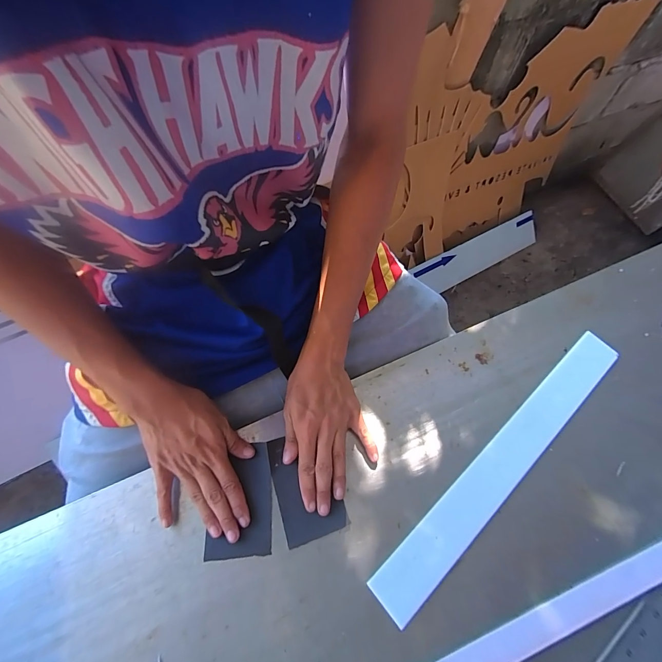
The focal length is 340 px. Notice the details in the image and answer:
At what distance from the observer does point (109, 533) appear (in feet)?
1.158

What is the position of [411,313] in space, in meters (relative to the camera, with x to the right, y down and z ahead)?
(0.108, -0.023, 0.448)

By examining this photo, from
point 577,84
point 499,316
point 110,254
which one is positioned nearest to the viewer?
point 110,254

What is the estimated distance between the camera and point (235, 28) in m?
0.192

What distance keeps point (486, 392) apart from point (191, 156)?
42.6 cm

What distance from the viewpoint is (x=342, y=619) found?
0.331 metres

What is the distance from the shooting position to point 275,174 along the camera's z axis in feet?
0.985

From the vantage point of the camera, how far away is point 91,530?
35.5cm

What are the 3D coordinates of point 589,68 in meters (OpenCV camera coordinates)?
(0.947, -0.961, 1.228)

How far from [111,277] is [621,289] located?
732 millimetres

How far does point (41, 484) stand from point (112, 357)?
1.299 meters

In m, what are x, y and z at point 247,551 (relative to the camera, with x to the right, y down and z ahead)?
(-0.088, 0.234, 0.355)

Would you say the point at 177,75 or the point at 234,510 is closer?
the point at 177,75

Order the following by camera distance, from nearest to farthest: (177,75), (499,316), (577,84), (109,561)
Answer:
(177,75), (109,561), (499,316), (577,84)

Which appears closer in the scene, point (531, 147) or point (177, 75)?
point (177, 75)

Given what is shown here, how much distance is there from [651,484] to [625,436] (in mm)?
57

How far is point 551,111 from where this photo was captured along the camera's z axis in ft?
4.338

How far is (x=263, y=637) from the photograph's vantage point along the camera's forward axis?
32.3cm

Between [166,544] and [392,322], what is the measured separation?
0.358 metres

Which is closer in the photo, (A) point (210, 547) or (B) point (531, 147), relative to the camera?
(A) point (210, 547)

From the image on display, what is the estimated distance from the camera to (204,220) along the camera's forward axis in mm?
241

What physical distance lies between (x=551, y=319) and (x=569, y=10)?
1.085 meters

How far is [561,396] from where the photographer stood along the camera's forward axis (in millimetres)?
457
